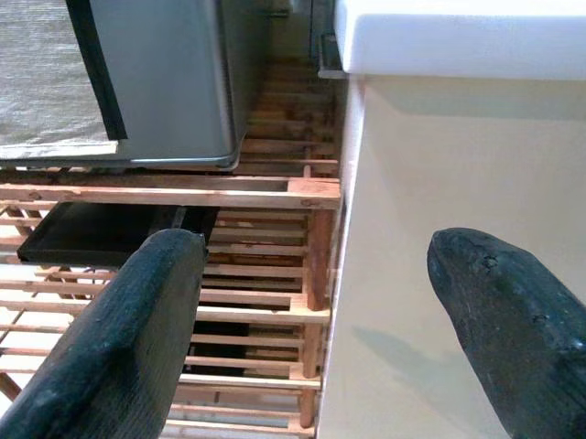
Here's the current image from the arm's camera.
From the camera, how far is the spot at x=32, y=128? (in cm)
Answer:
33.1
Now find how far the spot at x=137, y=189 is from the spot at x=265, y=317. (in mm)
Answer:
236
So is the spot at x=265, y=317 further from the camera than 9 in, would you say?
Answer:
yes
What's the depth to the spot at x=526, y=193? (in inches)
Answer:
10.8
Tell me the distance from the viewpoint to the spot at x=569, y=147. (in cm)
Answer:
24.6
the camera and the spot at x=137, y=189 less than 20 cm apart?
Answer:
no
